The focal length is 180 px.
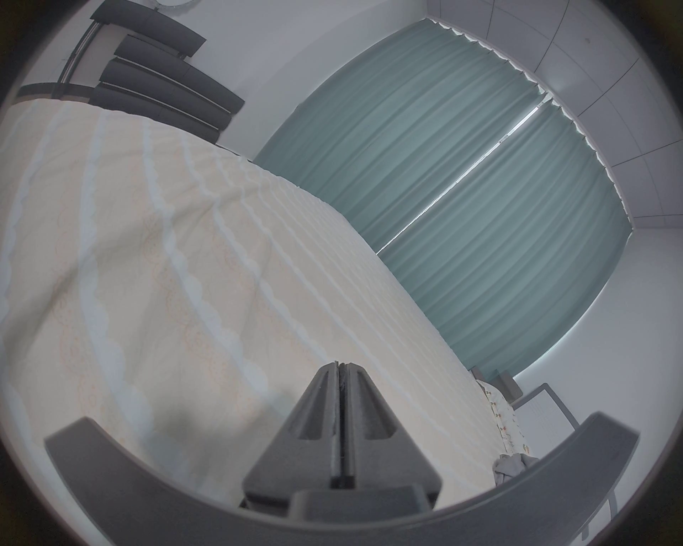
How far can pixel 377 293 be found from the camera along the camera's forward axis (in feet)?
1.71

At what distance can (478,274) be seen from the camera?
1.20 m

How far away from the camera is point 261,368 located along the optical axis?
0.12 m

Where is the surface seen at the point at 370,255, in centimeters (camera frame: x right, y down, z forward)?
(14.5, -8.5, 90.0)

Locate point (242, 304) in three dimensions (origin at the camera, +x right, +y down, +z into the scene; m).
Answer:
(-0.088, 0.028, 0.151)

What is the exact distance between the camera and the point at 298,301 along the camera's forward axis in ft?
0.72

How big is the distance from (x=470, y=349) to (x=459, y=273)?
0.67 meters

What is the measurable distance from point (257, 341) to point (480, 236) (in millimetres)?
1538

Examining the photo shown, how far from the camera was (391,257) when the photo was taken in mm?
1405

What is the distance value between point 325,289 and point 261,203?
206 mm

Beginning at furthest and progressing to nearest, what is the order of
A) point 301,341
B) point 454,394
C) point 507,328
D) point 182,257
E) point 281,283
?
point 507,328 → point 454,394 → point 281,283 → point 301,341 → point 182,257

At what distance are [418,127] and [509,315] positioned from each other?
168.2 cm

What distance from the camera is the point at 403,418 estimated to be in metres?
0.20

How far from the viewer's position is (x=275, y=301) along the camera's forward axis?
0.19 metres

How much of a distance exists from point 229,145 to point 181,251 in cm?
200.9

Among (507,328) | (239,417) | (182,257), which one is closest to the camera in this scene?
(239,417)

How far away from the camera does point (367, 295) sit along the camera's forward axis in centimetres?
42.9

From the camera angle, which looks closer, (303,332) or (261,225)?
(303,332)

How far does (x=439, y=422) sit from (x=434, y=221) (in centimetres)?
130.8

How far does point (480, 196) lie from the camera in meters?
1.11

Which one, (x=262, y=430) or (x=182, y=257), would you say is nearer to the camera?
(x=262, y=430)

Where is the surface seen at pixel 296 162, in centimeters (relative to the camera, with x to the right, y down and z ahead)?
(-42.3, -105.6, 158.7)

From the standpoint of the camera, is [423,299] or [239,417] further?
[423,299]
